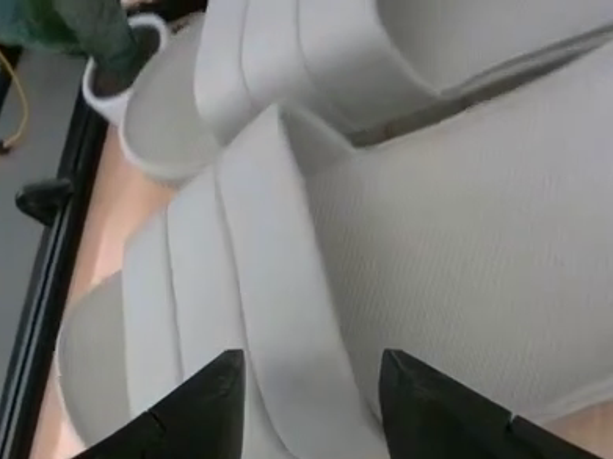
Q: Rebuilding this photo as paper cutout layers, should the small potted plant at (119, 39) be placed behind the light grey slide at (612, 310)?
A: Yes
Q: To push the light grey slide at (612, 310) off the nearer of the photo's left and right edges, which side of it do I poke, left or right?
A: Left
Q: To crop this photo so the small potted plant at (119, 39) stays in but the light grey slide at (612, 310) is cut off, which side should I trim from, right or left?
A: Right
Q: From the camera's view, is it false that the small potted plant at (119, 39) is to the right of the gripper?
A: Yes
